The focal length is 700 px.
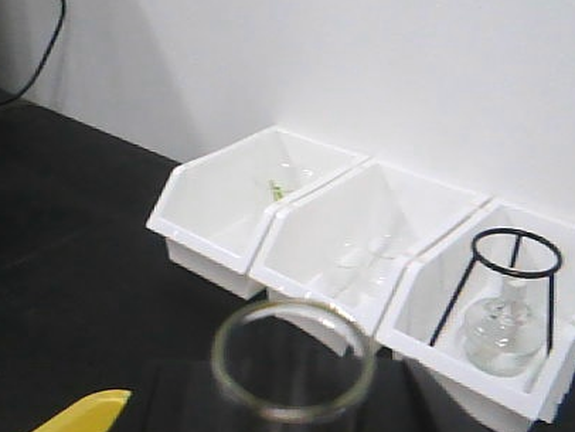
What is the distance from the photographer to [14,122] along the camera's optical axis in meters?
1.24

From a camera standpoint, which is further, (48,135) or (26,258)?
(48,135)

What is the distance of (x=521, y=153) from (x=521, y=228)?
8.2cm

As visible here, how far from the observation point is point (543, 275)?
2.066ft

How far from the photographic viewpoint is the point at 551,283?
0.64 metres

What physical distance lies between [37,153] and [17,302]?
16.21 inches

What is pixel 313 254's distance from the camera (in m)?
0.80

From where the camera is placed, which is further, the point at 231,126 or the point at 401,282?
the point at 231,126

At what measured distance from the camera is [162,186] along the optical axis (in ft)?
3.42

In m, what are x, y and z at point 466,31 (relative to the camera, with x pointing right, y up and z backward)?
(0.188, 0.193, -0.744)

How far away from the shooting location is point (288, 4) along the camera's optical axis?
2.871 feet

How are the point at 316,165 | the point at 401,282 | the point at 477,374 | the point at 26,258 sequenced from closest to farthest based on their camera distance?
the point at 477,374 → the point at 401,282 → the point at 26,258 → the point at 316,165

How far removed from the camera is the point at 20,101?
1.33 meters

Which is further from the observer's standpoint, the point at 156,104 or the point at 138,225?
the point at 156,104

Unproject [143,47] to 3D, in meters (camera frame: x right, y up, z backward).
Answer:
(-0.219, 0.258, -1.073)

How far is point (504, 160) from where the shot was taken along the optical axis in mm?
771

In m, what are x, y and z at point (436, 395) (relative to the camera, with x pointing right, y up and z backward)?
(0.022, -0.026, -0.102)

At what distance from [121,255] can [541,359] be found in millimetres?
499

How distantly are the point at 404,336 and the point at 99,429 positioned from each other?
28.2 cm

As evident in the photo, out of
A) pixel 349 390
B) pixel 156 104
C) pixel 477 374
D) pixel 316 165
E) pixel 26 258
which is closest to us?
pixel 349 390

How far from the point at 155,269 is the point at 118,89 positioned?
0.42 metres

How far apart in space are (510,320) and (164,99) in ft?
2.09

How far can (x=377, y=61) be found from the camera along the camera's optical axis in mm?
824
